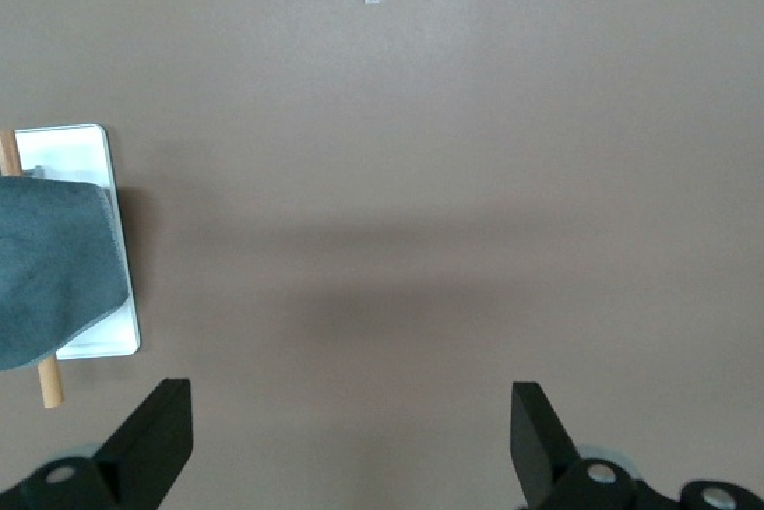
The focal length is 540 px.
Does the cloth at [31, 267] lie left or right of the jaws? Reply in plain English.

With the gripper as reference, the cloth at [31, 267] sits to the left.

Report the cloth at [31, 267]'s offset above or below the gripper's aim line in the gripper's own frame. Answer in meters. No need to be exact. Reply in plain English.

In the tool frame, the vertical correction needed to align with the cloth at [31, 267] is 0.03 m down.

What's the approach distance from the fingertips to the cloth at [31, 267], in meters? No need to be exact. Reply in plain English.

The approach-axis offset between the TCP and the cloth at [31, 267] is 0.28 m.

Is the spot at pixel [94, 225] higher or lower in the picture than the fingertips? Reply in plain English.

In the picture, the spot at pixel [94, 225] appears higher than the fingertips.

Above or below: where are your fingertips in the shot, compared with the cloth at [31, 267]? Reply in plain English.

In the shot, the fingertips are below the cloth at [31, 267].

